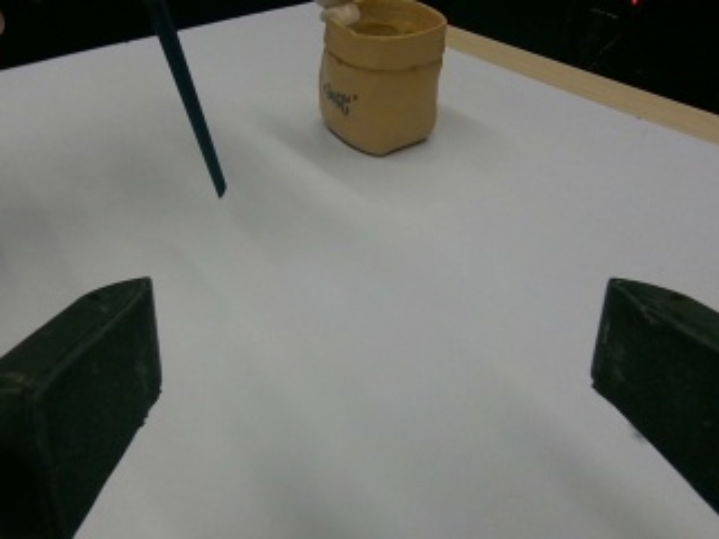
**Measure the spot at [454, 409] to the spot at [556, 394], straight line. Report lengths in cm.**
4.1 cm

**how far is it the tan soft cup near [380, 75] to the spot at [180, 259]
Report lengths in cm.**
15.6 cm

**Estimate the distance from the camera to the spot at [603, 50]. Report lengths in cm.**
173.5 cm

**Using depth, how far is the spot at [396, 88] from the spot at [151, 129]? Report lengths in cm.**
18.3 cm

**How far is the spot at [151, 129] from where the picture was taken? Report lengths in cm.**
34.9 cm

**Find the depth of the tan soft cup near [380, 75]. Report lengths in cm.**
28.7 cm

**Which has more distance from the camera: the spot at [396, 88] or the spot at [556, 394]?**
The spot at [396, 88]

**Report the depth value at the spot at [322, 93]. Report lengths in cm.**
33.0 cm

